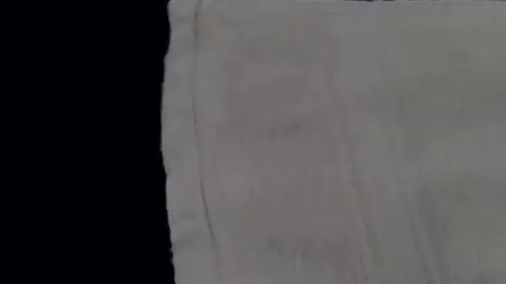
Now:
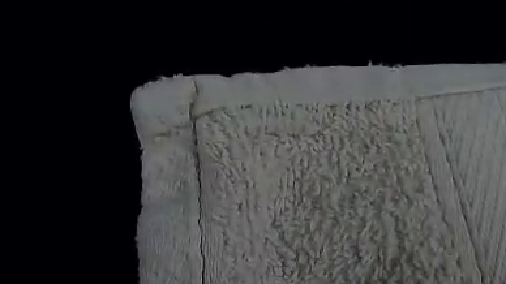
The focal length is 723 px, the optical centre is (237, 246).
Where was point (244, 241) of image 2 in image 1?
[212, 68]
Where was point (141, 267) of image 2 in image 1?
[162, 78]
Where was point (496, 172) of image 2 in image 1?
[347, 49]
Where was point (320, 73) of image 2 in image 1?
[259, 3]
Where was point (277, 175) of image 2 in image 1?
[231, 43]
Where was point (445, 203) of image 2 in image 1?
[315, 60]
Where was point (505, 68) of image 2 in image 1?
[365, 5]
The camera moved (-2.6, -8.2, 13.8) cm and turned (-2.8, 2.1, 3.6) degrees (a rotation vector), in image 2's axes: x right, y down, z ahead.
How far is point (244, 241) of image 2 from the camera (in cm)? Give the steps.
Same point in image 1: (212, 68)
Lens distortion: too large to triangulate
Depth ≈ 13.6 cm
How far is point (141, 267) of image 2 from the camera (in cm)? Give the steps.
Same point in image 1: (162, 78)
Lens distortion: too large to triangulate
Depth ≈ 13.6 cm
